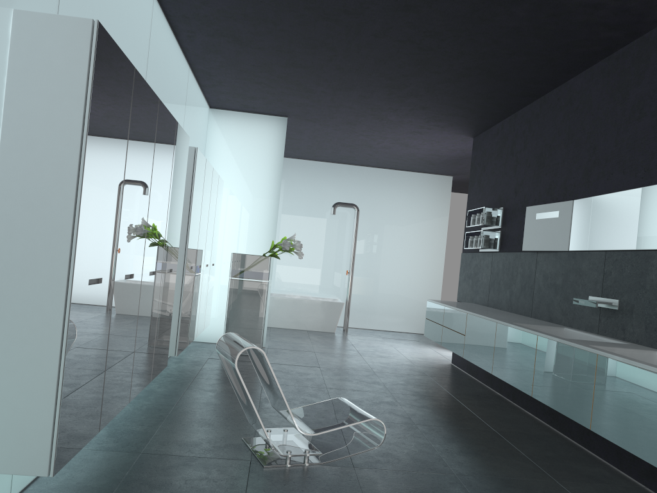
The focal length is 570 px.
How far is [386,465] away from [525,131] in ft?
16.1

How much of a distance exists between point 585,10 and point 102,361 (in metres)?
4.56

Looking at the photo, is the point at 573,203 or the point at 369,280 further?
the point at 369,280

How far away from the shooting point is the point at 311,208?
13.1 m

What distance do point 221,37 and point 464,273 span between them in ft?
17.4

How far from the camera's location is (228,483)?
3.75m

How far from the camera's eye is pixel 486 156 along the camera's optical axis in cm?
882

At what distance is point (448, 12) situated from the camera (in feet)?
16.4

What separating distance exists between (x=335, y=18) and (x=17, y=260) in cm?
380

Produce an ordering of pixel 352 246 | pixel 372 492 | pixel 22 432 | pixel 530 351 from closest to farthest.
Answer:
pixel 22 432 < pixel 372 492 < pixel 530 351 < pixel 352 246

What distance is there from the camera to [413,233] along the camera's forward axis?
13346 mm

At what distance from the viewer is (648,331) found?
4.56 metres

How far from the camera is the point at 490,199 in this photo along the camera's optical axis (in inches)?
333

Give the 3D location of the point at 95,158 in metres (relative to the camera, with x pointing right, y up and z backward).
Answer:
(-1.18, 0.51, -2.89)

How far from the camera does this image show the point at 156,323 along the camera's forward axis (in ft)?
15.6

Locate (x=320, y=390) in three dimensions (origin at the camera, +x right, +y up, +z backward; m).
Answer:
(-0.09, -1.54, -6.65)

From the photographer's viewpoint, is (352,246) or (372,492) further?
(352,246)

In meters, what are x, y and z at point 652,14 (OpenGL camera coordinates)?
(2.66, 2.00, -4.66)

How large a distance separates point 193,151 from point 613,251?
166 inches

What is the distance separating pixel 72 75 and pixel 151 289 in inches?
80.9

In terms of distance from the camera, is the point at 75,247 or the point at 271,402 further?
the point at 271,402

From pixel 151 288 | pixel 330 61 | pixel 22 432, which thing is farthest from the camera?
pixel 330 61

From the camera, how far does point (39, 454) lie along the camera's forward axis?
273 cm
